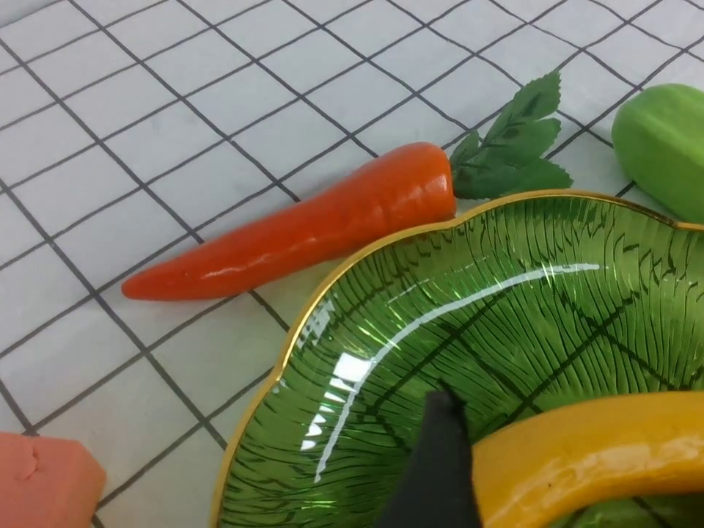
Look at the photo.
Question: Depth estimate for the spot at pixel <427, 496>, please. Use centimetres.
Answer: 8.3 cm.

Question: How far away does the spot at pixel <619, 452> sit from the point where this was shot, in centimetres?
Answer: 19.6 cm.

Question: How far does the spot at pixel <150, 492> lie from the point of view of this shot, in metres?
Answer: 0.237 m.

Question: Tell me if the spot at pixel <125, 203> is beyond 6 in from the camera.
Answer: Yes.

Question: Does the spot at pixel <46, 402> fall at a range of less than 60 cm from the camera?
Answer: Yes.

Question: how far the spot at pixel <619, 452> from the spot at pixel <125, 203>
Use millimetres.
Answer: 240 mm.

